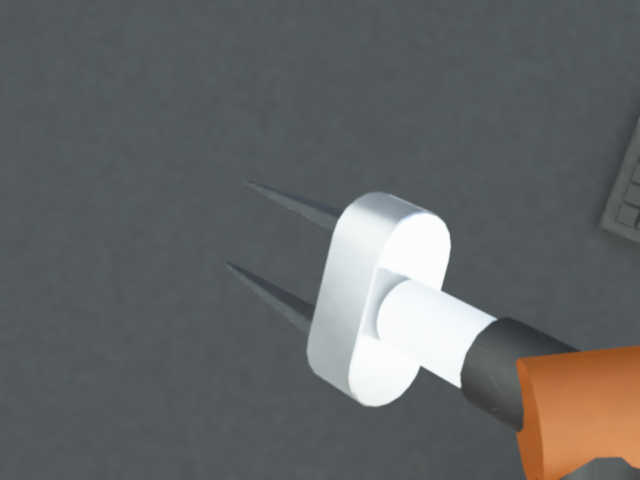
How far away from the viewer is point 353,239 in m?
0.62

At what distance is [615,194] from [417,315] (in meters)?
0.44

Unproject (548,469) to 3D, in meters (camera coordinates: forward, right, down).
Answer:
(0.498, 0.102, 0.103)

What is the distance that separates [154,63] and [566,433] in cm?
62.3

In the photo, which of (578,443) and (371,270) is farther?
(371,270)

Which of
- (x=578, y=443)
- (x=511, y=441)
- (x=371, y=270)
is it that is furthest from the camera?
(x=511, y=441)

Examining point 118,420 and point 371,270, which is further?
point 118,420

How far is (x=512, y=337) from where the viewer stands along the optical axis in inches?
21.78

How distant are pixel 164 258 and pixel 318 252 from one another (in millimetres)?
136

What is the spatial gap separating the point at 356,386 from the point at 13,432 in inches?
17.57

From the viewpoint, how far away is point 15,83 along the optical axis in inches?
39.47

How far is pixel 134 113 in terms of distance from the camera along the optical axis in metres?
1.00

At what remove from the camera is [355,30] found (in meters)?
1.01

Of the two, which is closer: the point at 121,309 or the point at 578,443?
the point at 578,443

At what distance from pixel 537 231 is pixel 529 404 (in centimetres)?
48.5

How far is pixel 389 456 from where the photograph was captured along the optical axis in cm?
95.8

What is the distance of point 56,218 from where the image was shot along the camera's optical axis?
38.82 inches

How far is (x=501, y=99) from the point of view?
1001mm

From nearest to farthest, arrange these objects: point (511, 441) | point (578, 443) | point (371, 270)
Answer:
point (578, 443) → point (371, 270) → point (511, 441)

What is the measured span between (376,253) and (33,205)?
476 millimetres

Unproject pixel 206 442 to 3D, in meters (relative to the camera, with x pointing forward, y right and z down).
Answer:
(0.960, -0.098, 0.175)

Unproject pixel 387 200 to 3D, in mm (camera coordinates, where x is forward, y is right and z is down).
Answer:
(632, 38, -22)

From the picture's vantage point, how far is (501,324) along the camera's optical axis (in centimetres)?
56.4
